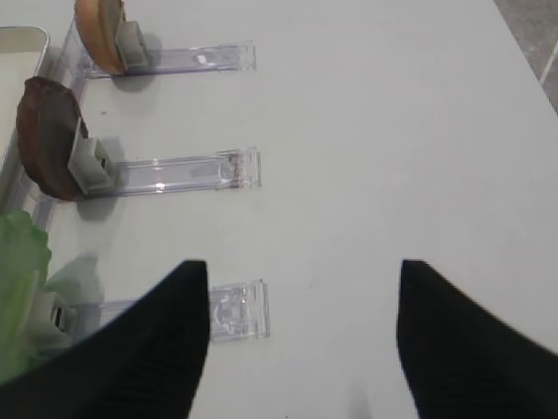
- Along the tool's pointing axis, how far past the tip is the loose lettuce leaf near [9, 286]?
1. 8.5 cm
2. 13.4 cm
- 2
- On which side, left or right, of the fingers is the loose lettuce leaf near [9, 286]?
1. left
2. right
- 1
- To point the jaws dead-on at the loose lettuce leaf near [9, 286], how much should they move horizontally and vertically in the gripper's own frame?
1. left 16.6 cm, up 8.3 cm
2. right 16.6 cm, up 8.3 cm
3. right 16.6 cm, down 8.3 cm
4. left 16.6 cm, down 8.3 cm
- 4
